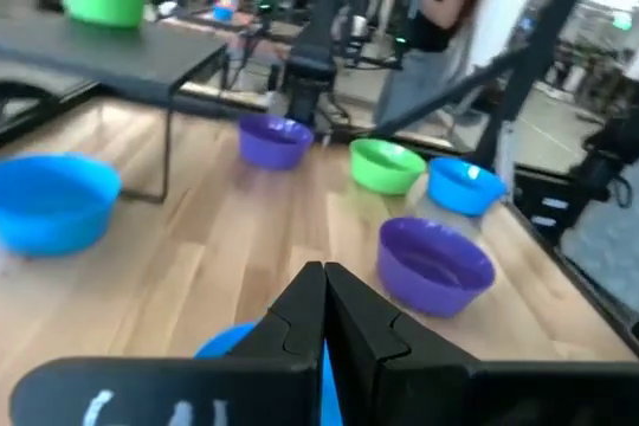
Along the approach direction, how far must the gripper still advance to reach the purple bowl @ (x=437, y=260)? About 11.7 inches
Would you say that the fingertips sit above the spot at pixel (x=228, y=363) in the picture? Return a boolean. True
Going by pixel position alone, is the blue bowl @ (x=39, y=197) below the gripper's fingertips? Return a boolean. False
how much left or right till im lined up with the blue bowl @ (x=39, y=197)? 10.5 inches to the left
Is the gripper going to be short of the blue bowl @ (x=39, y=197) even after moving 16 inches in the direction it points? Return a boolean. False
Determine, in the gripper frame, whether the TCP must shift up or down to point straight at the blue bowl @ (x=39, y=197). Down
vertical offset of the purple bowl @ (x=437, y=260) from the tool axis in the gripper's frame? 5.6 inches down
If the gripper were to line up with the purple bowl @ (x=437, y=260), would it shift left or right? Right
